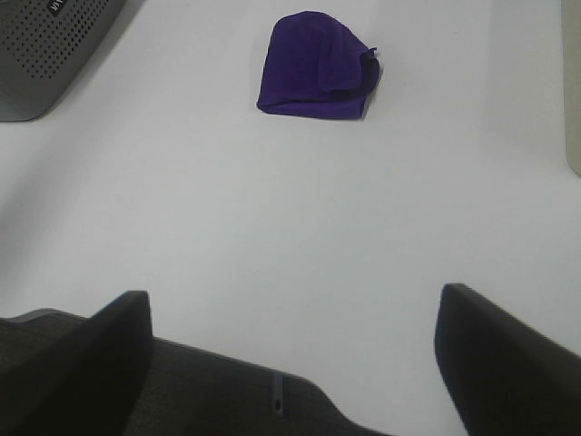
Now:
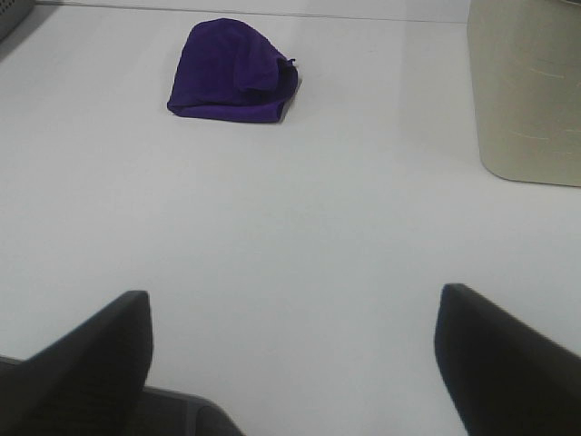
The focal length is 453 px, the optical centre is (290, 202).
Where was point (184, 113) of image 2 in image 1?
[272, 110]
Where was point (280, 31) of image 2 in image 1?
[361, 14]
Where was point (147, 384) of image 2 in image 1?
[258, 366]
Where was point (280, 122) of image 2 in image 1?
[362, 118]
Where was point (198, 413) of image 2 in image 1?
[300, 393]
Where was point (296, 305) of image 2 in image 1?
[380, 304]
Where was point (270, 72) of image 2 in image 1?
[353, 70]
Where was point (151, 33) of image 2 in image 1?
[235, 22]
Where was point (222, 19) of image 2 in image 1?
[305, 12]
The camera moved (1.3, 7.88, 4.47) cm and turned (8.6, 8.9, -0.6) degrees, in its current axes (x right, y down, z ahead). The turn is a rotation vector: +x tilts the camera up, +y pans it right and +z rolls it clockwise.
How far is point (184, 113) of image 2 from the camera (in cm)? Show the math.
In image 1: (272, 110)
Lens distortion: small
Without the rotation = (272, 110) rotated by (-8.6, -8.9, 0.6) degrees = (202, 178)
Shift in y = 178 - 113 = 65 px
Pixels from centre = 178 - 202 = -24 px
Depth = (focal length * move down - pixels from centre * move ahead) / shift = (453 * 7.88 - (-24) * 4.47) / 65 = (3569.64 - (-107.28)) / 65 = 3676.92 / 65 = 56.6 cm
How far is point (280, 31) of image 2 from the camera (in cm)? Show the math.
In image 1: (361, 14)
Lens distortion: small
Without the rotation = (361, 14) rotated by (-8.6, -8.9, 0.6) degrees = (290, 92)
Shift in y = 92 - 31 = 61 px
Pixels from centre = 92 - 202 = -110 px
Depth = (focal length * move down - pixels from centre * move ahead) / shift = (453 * 7.88 - (-110) * 4.47) / 61 = (3569.64 - (-491.7)) / 61 = 4061.34 / 61 = 66.6 cm
